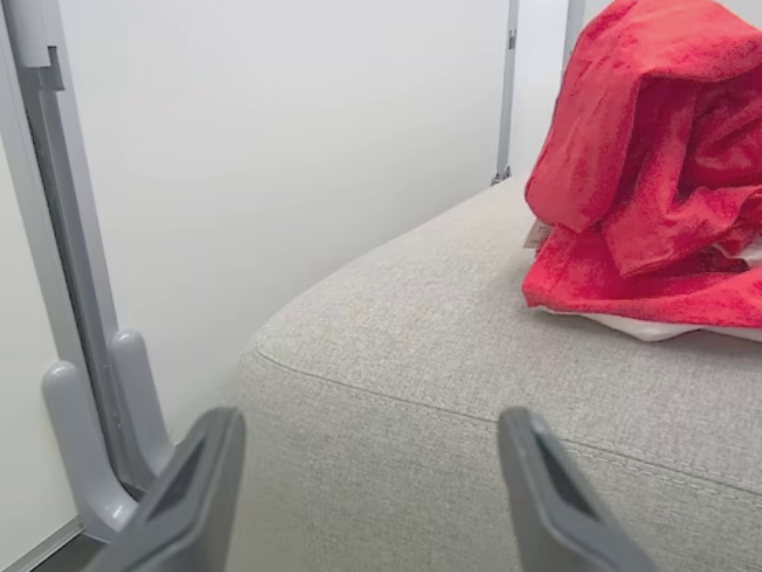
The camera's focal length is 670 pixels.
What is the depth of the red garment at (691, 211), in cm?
32.0
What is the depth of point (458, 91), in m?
1.22
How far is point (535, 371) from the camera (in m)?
0.35
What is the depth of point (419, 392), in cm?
36.1
